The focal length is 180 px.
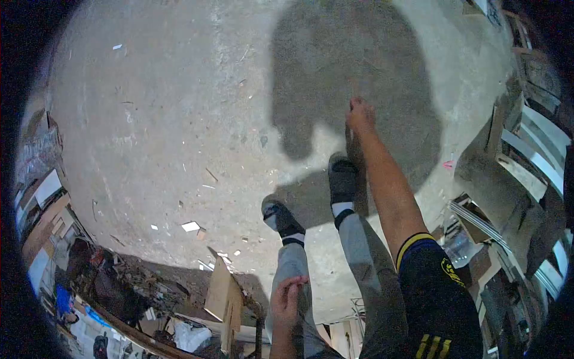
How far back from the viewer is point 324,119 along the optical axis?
59.4 cm

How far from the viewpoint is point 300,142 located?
25.14 inches

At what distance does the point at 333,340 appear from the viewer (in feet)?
5.838

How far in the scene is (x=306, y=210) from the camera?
0.796m

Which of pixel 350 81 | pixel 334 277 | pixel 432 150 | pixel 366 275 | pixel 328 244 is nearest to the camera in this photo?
pixel 366 275

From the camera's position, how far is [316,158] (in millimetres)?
673

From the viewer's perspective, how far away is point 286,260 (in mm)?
678

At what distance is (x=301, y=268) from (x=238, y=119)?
603mm

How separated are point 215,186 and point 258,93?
413 millimetres

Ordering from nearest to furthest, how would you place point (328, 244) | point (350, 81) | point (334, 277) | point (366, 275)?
point (366, 275)
point (350, 81)
point (328, 244)
point (334, 277)

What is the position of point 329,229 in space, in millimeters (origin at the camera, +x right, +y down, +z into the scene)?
(161, 217, 887)

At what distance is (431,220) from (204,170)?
130.6 centimetres

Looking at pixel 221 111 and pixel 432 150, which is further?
pixel 432 150

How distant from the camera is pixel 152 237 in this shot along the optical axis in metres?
0.905

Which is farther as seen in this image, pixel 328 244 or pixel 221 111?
pixel 328 244

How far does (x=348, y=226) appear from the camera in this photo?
24.05 inches

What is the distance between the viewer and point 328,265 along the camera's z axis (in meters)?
1.116

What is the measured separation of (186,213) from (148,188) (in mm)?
249

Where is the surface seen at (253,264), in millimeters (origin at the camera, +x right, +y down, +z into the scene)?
(-269, 486, 1048)

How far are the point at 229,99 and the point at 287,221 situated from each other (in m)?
0.554

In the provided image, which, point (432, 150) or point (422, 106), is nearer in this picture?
point (422, 106)

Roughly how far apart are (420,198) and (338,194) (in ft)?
1.642

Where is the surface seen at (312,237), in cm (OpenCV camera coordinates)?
(7.9, 25.9, 90.6)
